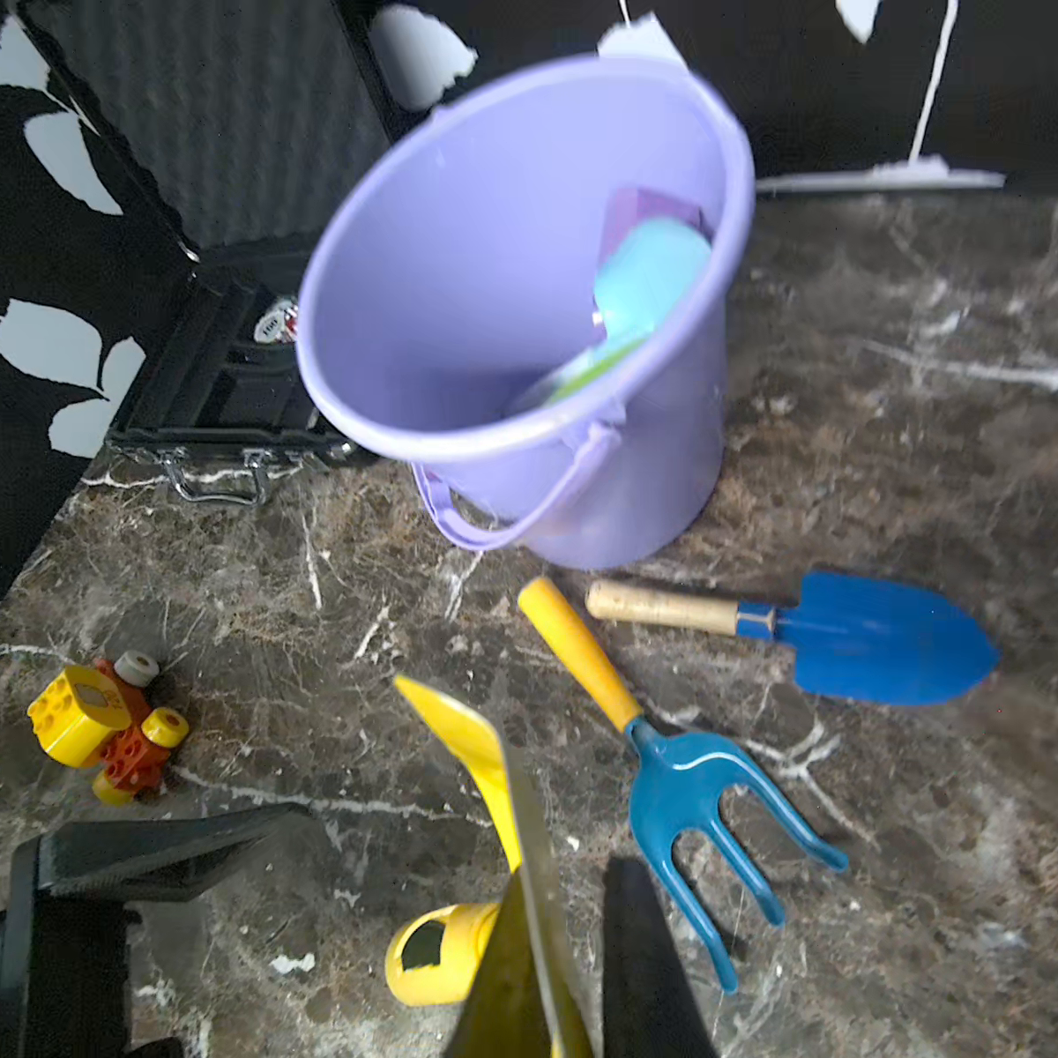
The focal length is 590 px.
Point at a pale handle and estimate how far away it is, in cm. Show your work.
Position in the image: (612, 600)
Opposite edges: (585, 597), (737, 616)
Size in pixels = sqrt((737 - 585)^2 + (616 - 597)^2) = 153 px
True size: about 8.7 cm
Depth = focal length * true size / size in pixels = 590 * 8.7 / 153 = 33.5 cm
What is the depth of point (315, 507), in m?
0.48
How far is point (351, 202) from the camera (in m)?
0.30
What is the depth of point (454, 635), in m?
0.40
